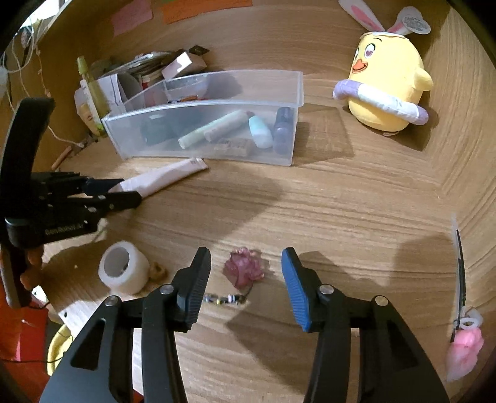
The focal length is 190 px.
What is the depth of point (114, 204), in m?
0.150
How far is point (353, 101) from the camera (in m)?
0.220
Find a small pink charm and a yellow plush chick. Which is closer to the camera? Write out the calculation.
Small pink charm: at (241, 270), depth ≈ 13.1 cm
Yellow plush chick: at (374, 69), depth ≈ 16.4 cm
Depths: 13.1 < 16.4
Closer to the camera: small pink charm
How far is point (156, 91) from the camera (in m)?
0.278
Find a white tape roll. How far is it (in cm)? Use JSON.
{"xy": [123, 279], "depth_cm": 10.5}
